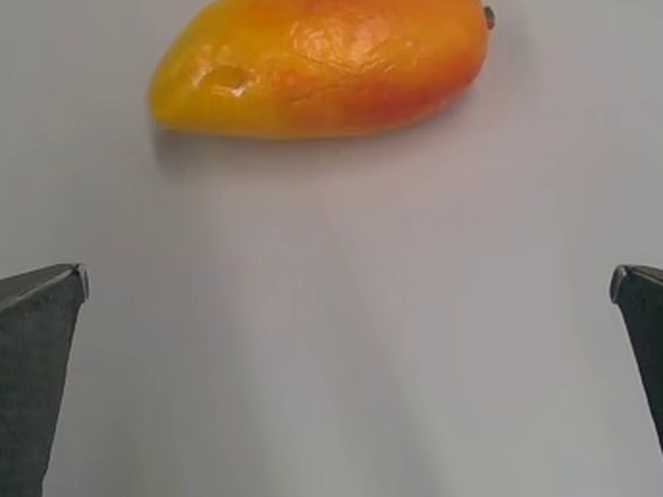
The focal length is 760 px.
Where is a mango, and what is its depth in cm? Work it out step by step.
Location: (334, 52)
Endpoints: (168, 52), (486, 52)
Size in pixels = 486 - 168 = 318 px
Real size: about 9.9 cm
Depth = focal length * real size / size in pixels = 760 * 9.9 / 318 = 23.7 cm
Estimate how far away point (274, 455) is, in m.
0.222
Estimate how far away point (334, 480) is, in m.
0.216
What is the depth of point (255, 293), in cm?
24.8
